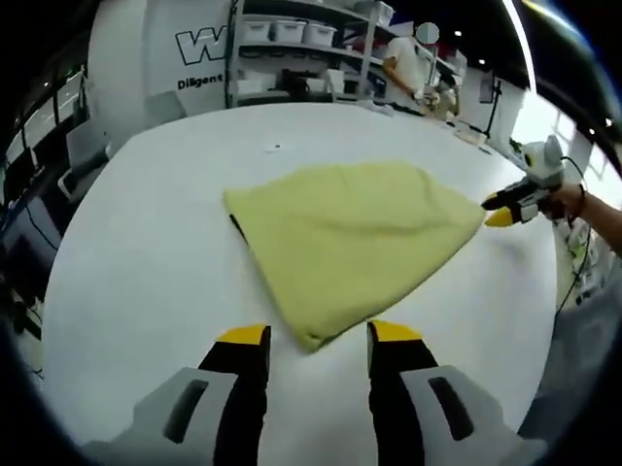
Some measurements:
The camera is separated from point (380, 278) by 7 inches.
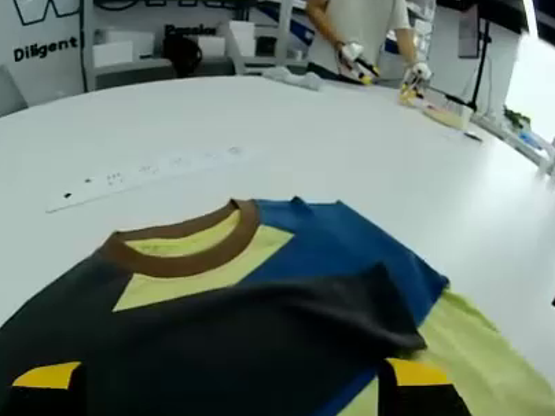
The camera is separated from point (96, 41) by 60 inches.
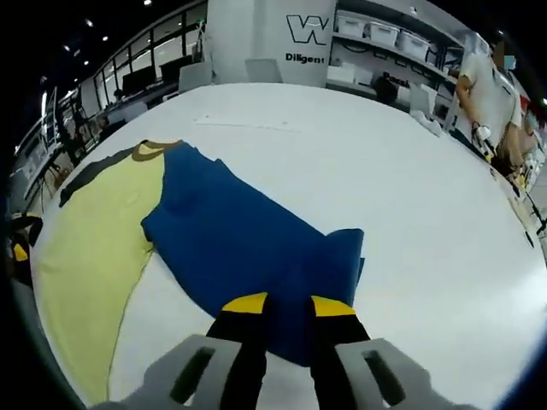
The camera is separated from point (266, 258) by 6 inches.
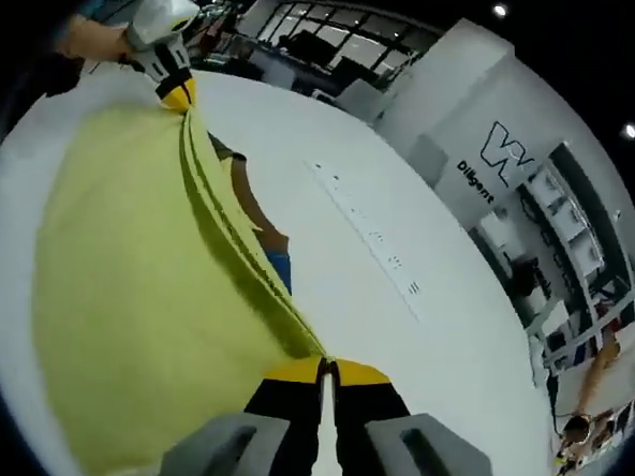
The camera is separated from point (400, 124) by 81 inches.
